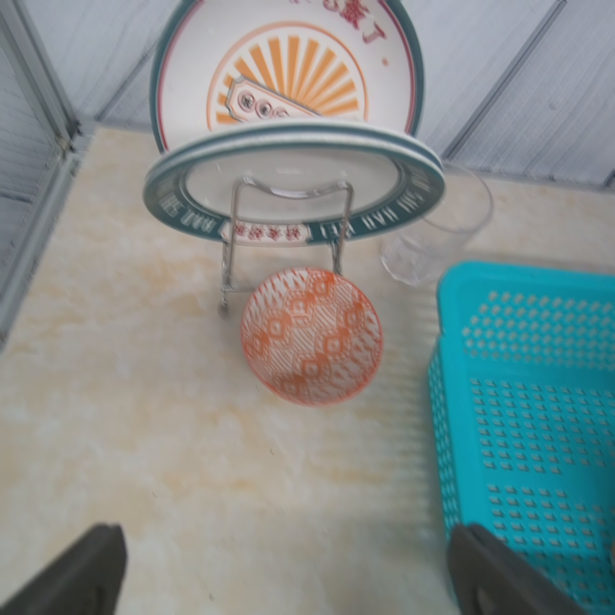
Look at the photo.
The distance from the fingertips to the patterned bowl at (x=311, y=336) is 24 cm.
